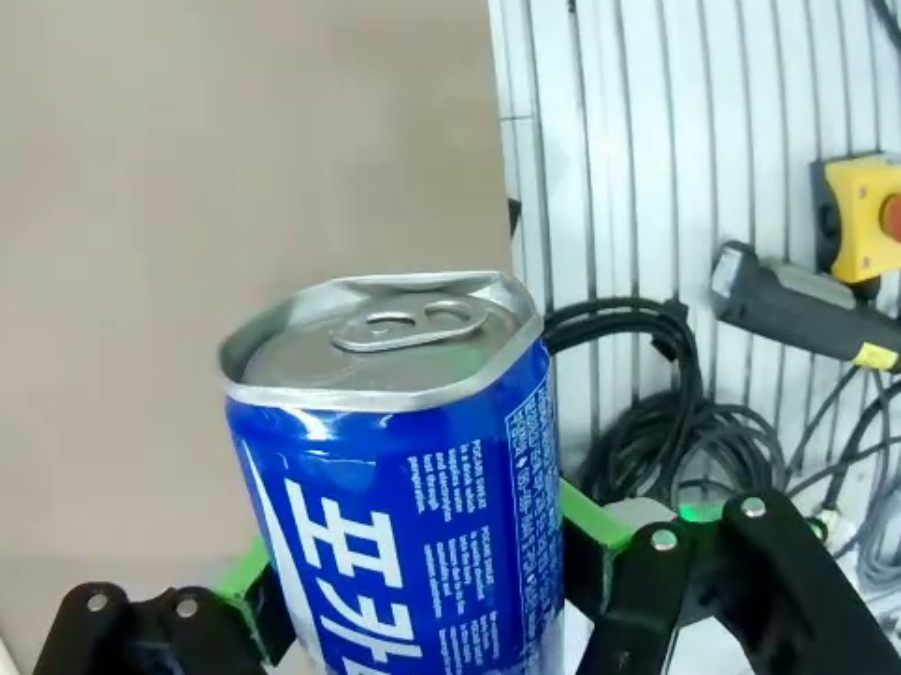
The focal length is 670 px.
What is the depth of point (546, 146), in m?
0.41
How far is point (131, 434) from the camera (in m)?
0.33
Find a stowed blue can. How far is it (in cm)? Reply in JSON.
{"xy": [391, 406], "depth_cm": 8.3}
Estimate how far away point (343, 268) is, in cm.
31.2
